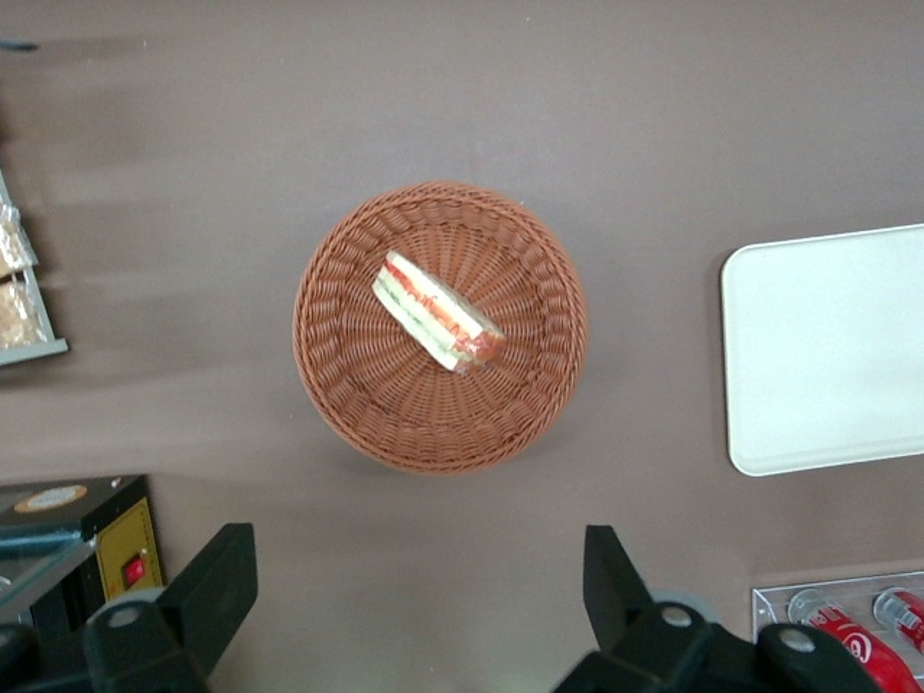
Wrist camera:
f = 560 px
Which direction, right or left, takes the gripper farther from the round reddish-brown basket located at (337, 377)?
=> right
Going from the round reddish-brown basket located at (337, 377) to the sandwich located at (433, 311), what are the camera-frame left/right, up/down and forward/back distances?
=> right by 10.6 centimeters; up by 6.3 centimeters; back by 8.2 centimeters
